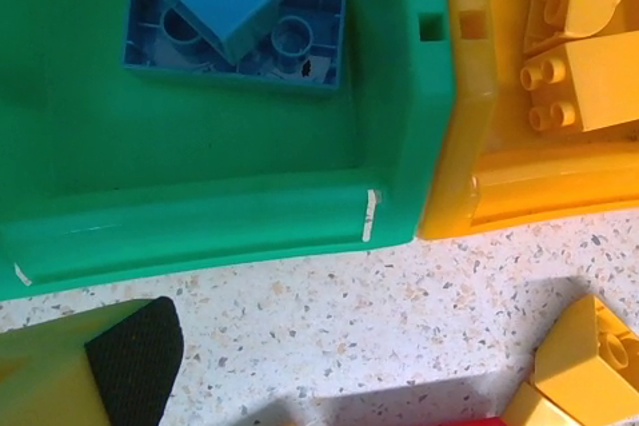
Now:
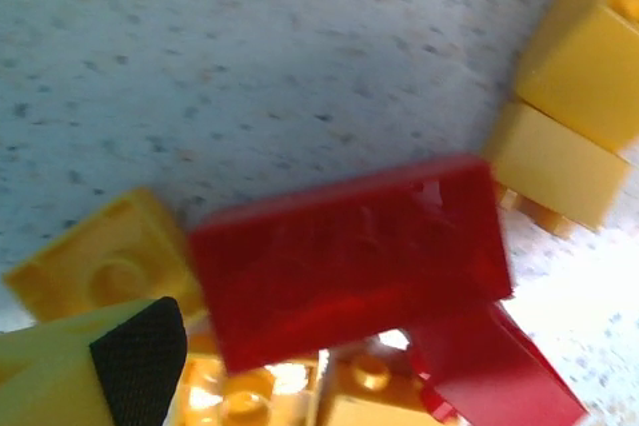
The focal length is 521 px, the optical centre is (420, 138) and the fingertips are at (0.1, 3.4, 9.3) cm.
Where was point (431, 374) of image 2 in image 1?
out of view
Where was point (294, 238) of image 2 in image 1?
out of view
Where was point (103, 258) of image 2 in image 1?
out of view
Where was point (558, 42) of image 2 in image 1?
[564, 365]
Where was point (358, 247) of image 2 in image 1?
out of view
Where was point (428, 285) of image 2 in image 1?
out of view
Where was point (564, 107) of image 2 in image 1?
[563, 398]
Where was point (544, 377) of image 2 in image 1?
out of view
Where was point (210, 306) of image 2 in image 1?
out of view
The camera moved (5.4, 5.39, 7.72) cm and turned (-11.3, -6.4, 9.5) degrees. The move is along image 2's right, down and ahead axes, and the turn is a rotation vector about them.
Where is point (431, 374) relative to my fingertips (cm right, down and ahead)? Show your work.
Same point in image 1: out of view, so can't triangulate
Depth by eye ~ 11.5 cm
Right of the camera = (x - centre x) * depth / focal length = (431 - 420) * 11.5 / 521 = 0.2 cm
Down from the camera = (y - centre y) * depth / focal length = (374 - 138) * 11.5 / 521 = 5.2 cm
Offset = (right, down, depth) - fingertips = (0.2, 5.2, 11.5) - (0.1, 3.4, 9.3) = (0.1, 1.8, 2.2) cm
Between the fingers? no
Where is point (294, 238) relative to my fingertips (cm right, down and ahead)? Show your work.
Same point in image 1: out of view, so can't triangulate
Depth by eye ~ 10.7 cm
Right of the camera = (x - centre x) * depth / focal length = (294 - 420) * 10.7 / 521 = -2.6 cm
Down from the camera = (y - centre y) * depth / focal length = (238 - 138) * 10.7 / 521 = 2.1 cm
Offset = (right, down, depth) - fingertips = (-2.6, 2.1, 10.7) - (0.1, 3.4, 9.3) = (-2.7, -1.3, 1.4) cm
Between the fingers? no
